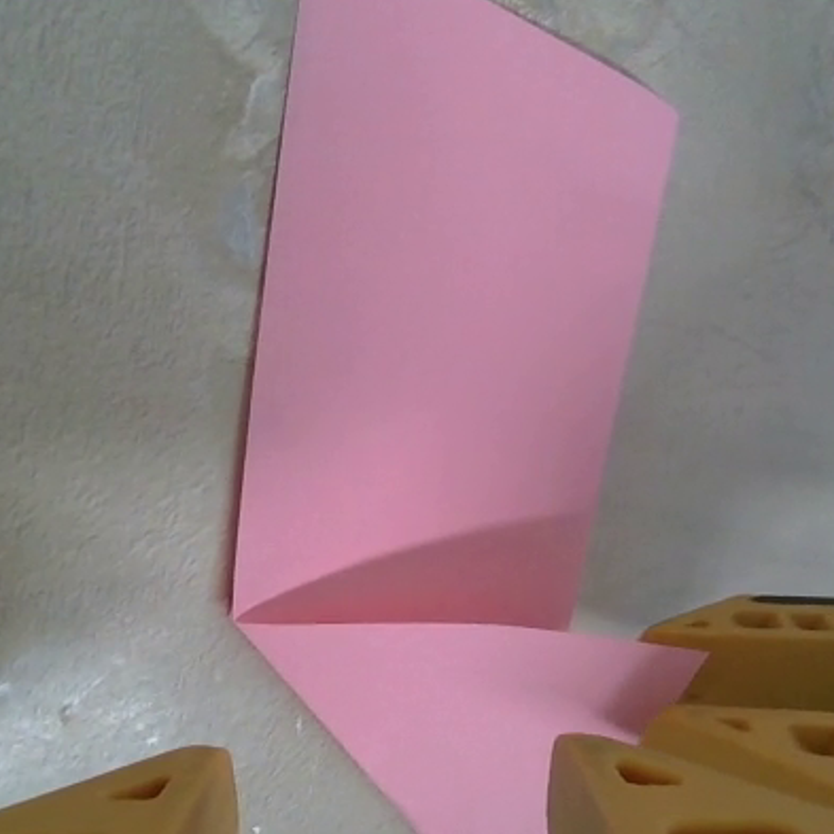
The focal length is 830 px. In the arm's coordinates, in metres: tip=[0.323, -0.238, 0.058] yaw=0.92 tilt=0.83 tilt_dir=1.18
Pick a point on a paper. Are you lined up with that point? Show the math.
Paper: at (474, 170)
Going straight down, the gripper lands at: (180, 653)
Offset right in the picture ≈ 0.060 m
Offset up in the picture ≈ 0.071 m
Picture right, in the arm's axes = (cos(yaw), sin(yaw)) = (cos(0.92), sin(0.92)) = (0.606, 0.796)
Picture up, in the arm's axes = (-sin(yaw), cos(yaw)) = (-0.796, 0.606)
Move = offset right · picture right + offset up · picture up = 0.060 · (0.606, 0.796) + 0.071 · (-0.796, 0.606) = (-0.020, 0.091) m
Target = tip + move = (0.323, -0.238) + (-0.020, 0.091) = (0.303, -0.147) m
Length of the move = √((-0.020)² + 0.091²) = 0.093 m
Lined up (within 0.02 m)? 0.093 ≥ 0.02, so no
